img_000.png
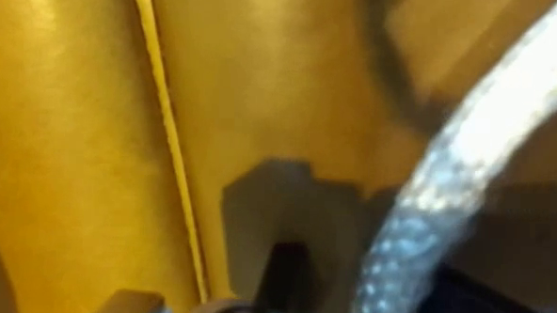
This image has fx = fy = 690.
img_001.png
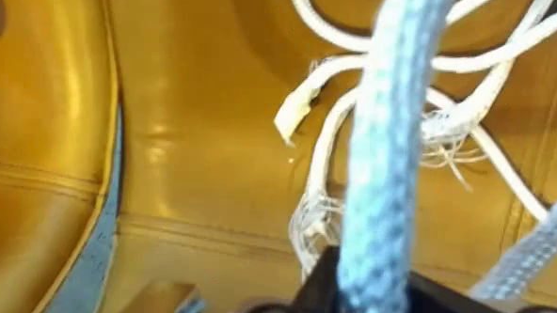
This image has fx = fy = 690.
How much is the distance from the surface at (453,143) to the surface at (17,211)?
Approx. 237 mm
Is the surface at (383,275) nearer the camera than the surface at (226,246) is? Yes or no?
Yes
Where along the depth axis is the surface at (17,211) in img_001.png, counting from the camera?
Approx. 380 mm
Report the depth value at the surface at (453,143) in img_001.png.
Approx. 334 mm
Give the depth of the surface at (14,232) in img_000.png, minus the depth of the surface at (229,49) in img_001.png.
-149 mm
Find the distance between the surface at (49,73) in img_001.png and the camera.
Approx. 378 mm
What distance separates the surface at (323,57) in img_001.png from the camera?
Approx. 330 mm
